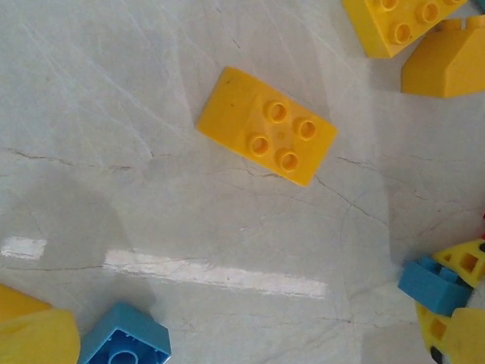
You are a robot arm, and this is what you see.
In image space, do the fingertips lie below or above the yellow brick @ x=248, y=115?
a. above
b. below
b.
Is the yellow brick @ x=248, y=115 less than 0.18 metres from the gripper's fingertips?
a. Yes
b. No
a.
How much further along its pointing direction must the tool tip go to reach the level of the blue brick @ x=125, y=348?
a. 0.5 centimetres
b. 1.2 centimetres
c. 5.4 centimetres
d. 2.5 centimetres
c.
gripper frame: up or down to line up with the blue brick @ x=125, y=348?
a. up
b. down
b.
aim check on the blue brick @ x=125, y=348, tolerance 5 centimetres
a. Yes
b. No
b.
